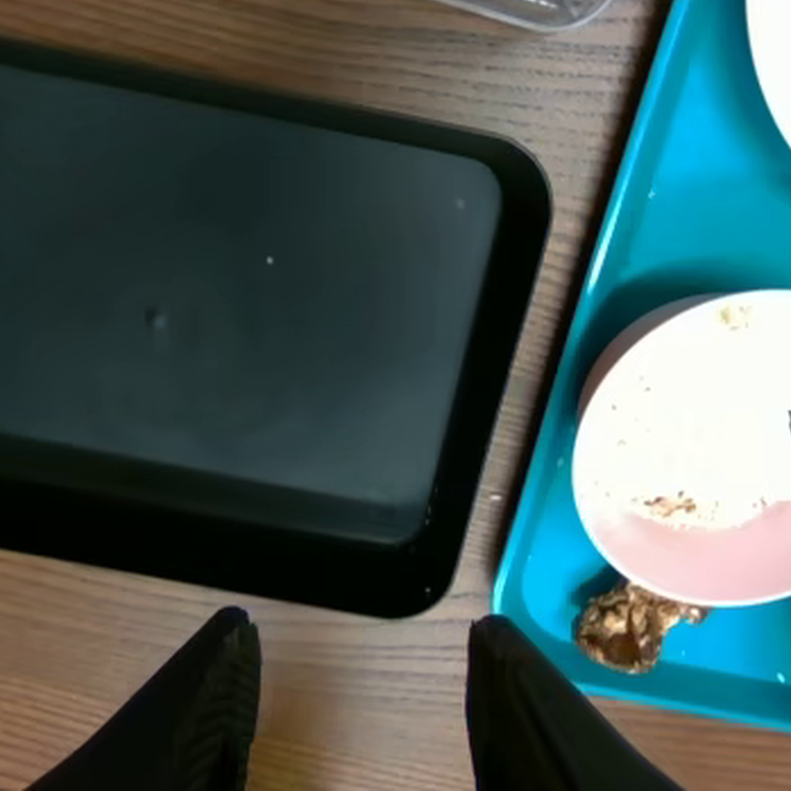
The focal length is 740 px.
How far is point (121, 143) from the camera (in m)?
0.271
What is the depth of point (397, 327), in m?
0.291
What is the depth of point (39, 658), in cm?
35.7
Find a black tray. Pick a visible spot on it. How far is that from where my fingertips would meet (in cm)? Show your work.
Where the fingertips would meet: pixel (357, 646), depth ≈ 9.5 cm
Black tray: pixel (139, 288), depth ≈ 29.0 cm
Forward = object depth − fingertip depth = 29.0 − 9.5 = 19.5 cm
Right of the fingertips ≈ -8.8 cm
Down from the fingertips ≈ -7.2 cm
Distance = √(forward² + right² + down²) = √(19.5² + (-8.8)² + (-7.2)²) = 22.6 cm
